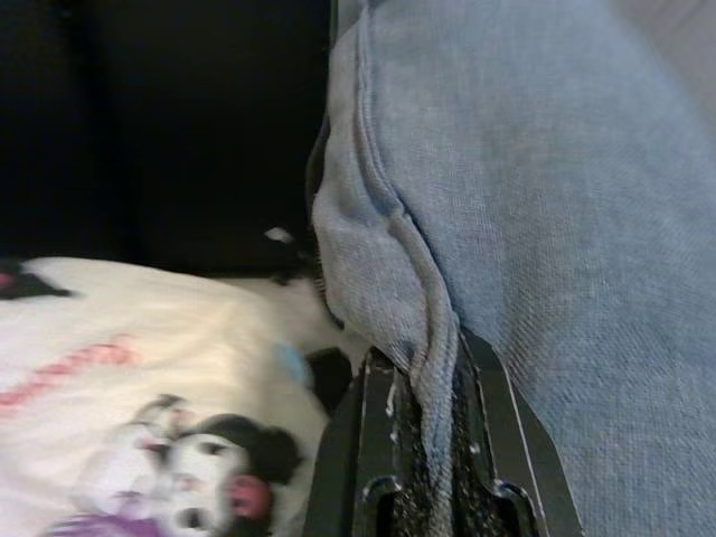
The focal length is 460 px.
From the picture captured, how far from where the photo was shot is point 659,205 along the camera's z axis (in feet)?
0.405

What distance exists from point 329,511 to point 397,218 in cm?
6.9

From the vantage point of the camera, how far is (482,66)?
159mm

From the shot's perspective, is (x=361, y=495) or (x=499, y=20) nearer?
(x=361, y=495)

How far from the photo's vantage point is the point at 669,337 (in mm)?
101

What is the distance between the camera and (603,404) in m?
0.093

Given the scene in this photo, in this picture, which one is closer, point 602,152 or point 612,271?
point 612,271

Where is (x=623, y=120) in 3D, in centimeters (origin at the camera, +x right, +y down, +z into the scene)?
(8.4, -4.8, 14.6)

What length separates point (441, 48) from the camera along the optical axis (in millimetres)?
164

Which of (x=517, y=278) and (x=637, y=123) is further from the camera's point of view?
(x=637, y=123)

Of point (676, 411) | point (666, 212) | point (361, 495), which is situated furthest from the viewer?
point (666, 212)

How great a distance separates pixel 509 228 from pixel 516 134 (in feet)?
0.123

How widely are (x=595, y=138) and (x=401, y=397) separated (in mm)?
106

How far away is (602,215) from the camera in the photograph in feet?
0.389

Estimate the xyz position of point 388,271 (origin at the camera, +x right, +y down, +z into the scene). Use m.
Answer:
(0.006, 0.001, 0.104)

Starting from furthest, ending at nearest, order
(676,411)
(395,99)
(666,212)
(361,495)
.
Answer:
(395,99), (666,212), (676,411), (361,495)

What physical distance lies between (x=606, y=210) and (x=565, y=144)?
0.027 m

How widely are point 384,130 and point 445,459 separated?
0.313 feet

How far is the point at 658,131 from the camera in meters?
0.146

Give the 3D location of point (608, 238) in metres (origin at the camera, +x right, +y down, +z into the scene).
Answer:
(0.062, -0.007, 0.114)

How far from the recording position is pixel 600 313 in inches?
4.04

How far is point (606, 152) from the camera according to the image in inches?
5.29

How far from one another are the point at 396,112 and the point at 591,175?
6.0cm
